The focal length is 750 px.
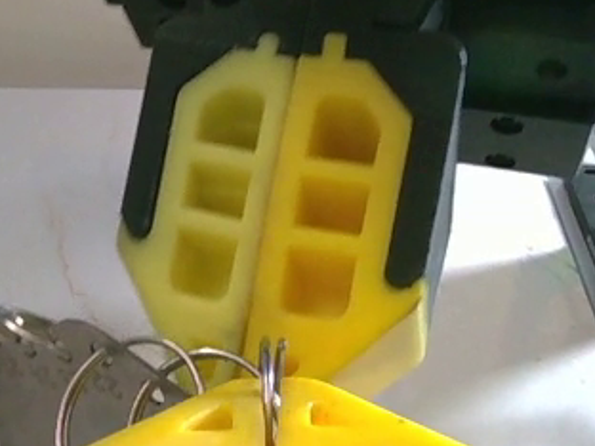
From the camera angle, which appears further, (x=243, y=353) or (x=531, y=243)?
(x=531, y=243)

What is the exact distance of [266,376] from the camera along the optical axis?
0.300ft

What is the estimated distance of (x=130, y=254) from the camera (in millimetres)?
120

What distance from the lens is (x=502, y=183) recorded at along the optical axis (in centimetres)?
51.1

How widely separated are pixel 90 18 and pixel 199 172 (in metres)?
0.646

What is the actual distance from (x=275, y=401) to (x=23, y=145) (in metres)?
0.537

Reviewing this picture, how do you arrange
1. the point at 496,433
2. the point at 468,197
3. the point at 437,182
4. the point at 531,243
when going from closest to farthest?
the point at 437,182, the point at 496,433, the point at 531,243, the point at 468,197

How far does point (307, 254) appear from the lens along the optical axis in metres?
0.114

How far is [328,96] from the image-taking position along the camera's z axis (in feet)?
0.376

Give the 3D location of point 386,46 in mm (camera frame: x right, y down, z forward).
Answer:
(14, -27, 114)

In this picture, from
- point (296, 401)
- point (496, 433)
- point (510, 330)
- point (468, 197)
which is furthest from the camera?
point (468, 197)

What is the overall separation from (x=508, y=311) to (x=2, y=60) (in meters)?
0.573

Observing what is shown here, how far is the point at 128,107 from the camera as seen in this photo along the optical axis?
62.2 cm

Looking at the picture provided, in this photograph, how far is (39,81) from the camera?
75.4 centimetres

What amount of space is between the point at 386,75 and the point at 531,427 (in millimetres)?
277

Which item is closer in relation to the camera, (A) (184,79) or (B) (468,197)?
(A) (184,79)

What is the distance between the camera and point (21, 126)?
0.598m

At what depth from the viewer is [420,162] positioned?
111mm

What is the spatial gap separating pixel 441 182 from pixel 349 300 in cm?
2.2

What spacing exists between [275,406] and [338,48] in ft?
0.187

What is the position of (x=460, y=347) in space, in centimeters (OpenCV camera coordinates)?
(8.2, 6.2, 39.1)

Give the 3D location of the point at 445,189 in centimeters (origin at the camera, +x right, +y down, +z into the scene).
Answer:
(2.2, -0.5, 11.3)

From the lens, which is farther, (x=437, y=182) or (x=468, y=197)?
(x=468, y=197)
